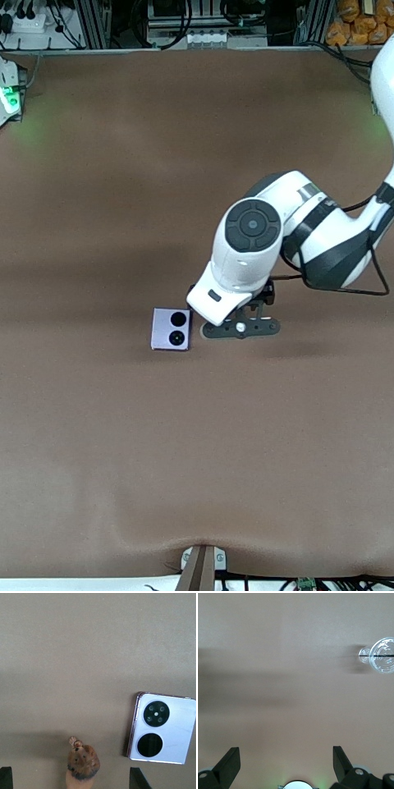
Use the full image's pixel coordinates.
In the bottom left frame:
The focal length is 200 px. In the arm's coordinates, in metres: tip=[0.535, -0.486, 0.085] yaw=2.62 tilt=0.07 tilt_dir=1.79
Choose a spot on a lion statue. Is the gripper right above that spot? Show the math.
Lion statue: pixel (81, 777)
Spot straight below the gripper: (71, 767)
Error right in the image: about 0.009 m
Error up in the image: about -0.008 m
Image right, in the arm's axes = (cos(yaw), sin(yaw)) = (cos(2.62), sin(2.62)) = (-0.867, 0.498)
Image up, in the arm's axes = (-sin(yaw), cos(yaw)) = (-0.498, -0.867)
Move = error right * image right + error up * image up = 0.009 * (-0.867, 0.498) + (-0.008) * (-0.498, -0.867) = (-0.004, 0.011) m
Target = tip + move = (0.535, -0.486) + (-0.004, 0.011) = (0.531, -0.475) m
Length of the move = sqrt((-0.004)^2 + 0.011^2) = 0.012 m
Lined up (within 0.02 m)? 0.012 < 0.02, so yes
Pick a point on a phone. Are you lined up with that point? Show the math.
Phone: pixel (163, 729)
Spot straight below the gripper: (71, 767)
Error right in the image: about 0.109 m
Error up in the image: about 0.020 m
Image right, in the arm's axes = (cos(yaw), sin(yaw)) = (cos(2.62), sin(2.62)) = (-0.867, 0.498)
Image up, in the arm's axes = (-sin(yaw), cos(yaw)) = (-0.498, -0.867)
Move = error right * image right + error up * image up = 0.109 * (-0.867, 0.498) + 0.020 * (-0.498, -0.867) = (-0.104, 0.037) m
Target = tip + move = (0.535, -0.486) + (-0.104, 0.037) = (0.431, -0.449) m
Length of the move = sqrt((-0.104)^2 + 0.037^2) = 0.110 m
Lined up (within 0.02 m)? 0.110 >= 0.02, so no
